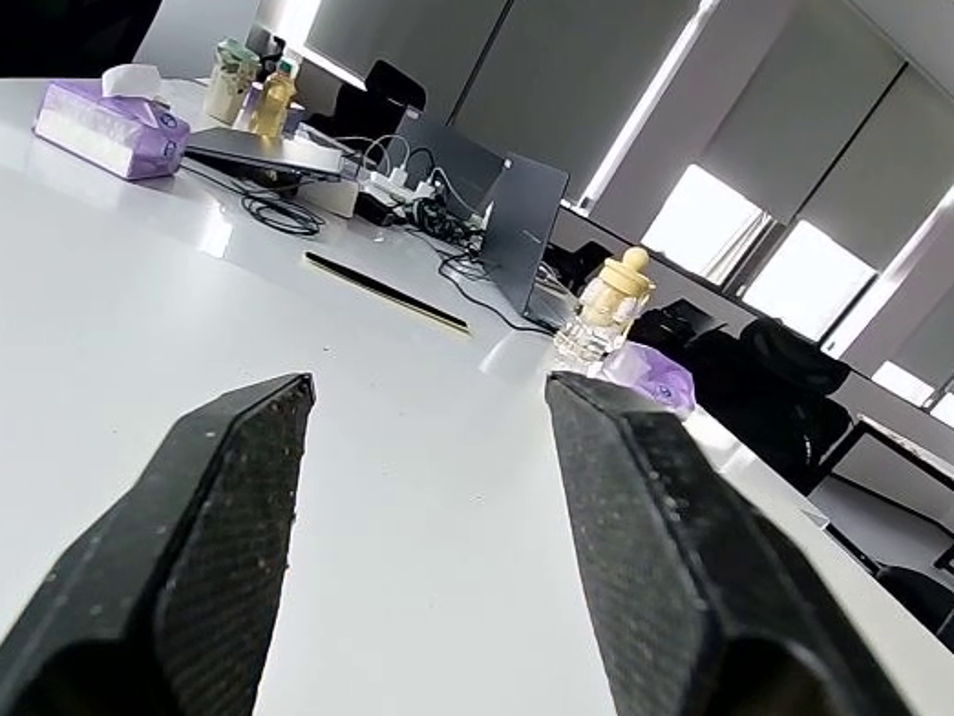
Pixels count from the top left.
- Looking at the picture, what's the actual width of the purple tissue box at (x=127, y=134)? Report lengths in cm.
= 6.9
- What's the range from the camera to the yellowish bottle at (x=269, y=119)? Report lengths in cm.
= 108.6
